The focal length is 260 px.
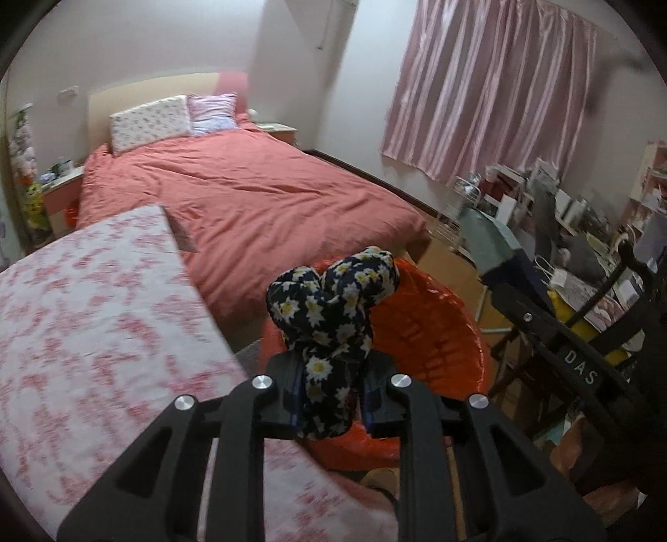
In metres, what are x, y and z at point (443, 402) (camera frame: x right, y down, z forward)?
(0.037, 0.043, 0.071)

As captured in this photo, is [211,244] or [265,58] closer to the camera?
[211,244]

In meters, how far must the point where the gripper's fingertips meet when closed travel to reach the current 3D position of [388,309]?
0.299

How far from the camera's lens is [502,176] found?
4.899 feet

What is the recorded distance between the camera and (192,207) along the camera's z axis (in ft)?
2.789

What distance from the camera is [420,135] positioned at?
2089 mm

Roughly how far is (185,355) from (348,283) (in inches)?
7.45

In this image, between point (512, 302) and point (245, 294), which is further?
point (245, 294)

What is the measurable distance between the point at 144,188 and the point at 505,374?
179.8cm

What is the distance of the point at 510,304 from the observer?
13.1 cm

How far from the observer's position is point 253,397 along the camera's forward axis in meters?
0.068

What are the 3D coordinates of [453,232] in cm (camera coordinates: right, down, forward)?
(108.2, -36.1, 210.8)

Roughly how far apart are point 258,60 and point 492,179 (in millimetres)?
2347

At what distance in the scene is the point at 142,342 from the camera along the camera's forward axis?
0.193 m

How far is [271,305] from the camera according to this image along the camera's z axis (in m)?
0.101

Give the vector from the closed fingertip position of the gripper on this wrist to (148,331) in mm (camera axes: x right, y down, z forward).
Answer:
(-185, 24, 73)

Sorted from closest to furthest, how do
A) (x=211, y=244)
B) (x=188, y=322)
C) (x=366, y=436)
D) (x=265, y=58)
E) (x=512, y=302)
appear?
1. (x=512, y=302)
2. (x=366, y=436)
3. (x=188, y=322)
4. (x=211, y=244)
5. (x=265, y=58)

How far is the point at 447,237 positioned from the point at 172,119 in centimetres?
247.7

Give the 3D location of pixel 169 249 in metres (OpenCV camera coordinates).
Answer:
(-0.224, -0.032, 0.298)

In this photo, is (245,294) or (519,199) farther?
(519,199)

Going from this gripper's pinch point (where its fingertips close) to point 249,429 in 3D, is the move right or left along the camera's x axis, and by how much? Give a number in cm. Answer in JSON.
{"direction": "left", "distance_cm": 2.2}

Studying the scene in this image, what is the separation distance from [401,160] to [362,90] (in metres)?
0.959

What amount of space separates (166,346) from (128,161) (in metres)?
1.655

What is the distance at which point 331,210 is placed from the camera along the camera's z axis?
3.231 feet

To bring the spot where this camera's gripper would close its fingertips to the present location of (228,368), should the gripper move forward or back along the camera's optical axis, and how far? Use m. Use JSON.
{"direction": "forward", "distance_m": 0.071}

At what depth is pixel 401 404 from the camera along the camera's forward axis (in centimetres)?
7.2

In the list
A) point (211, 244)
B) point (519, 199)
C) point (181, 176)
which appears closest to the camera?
point (211, 244)
